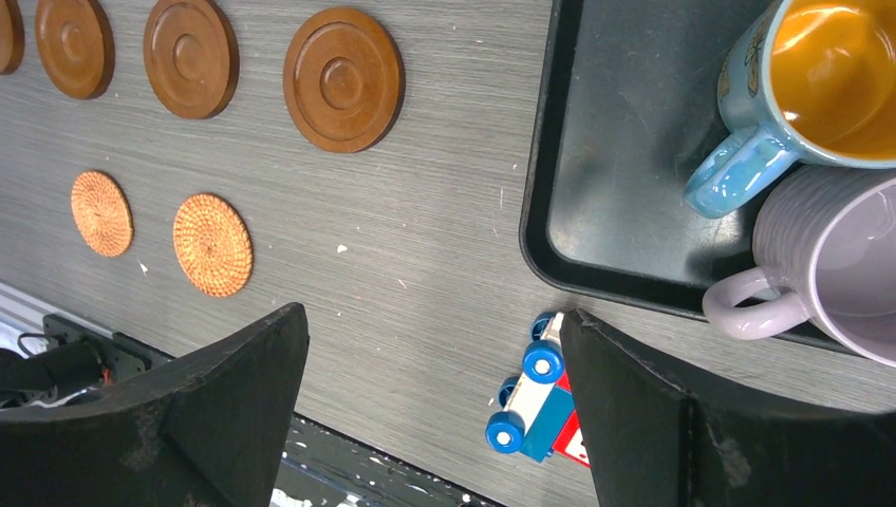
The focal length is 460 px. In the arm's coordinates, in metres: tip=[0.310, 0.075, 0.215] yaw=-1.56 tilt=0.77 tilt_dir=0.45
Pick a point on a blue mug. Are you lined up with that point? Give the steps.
Blue mug: pixel (807, 79)
Where the gripper would land, going straight down: (540, 235)
Gap right in the picture ≈ 0.146 m
Gap up in the picture ≈ 0.096 m
Picture right, in the arm's axes = (cos(yaw), sin(yaw)) = (cos(-1.56), sin(-1.56)) = (0.011, -1.000)
Picture up, in the arm's axes = (-sin(yaw), cos(yaw)) = (1.000, 0.011)
Move = gap right × picture right + gap up × picture up = 0.146 × (0.011, -1.000) + 0.096 × (1.000, 0.011) = (0.098, -0.145) m
Target = tip + move = (0.310, 0.075) + (0.098, -0.145) = (0.408, -0.070) m
Distance to move = √(0.098² + (-0.145)²) = 0.175 m
Lined up (within 0.02 m)? 0.175 ≥ 0.02, so no
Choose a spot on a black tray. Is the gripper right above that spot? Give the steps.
Black tray: pixel (617, 243)
Where the gripper would land, going straight down: (540, 235)
Gap right in the picture ≈ 0.052 m
Gap up in the picture ≈ -0.004 m
Picture right, in the arm's axes = (cos(yaw), sin(yaw)) = (cos(-1.56), sin(-1.56)) = (0.011, -1.000)
Picture up, in the arm's axes = (-sin(yaw), cos(yaw)) = (1.000, 0.011)
Move = gap right × picture right + gap up × picture up = 0.052 × (0.011, -1.000) + (-0.004) × (1.000, 0.011) = (-0.003, -0.052) m
Target = tip + move = (0.310, 0.075) + (-0.003, -0.052) = (0.307, 0.023) m
Distance to move = √((-0.003)² + (-0.052)²) = 0.052 m
Lined up (within 0.02 m)? 0.052 ≥ 0.02, so no
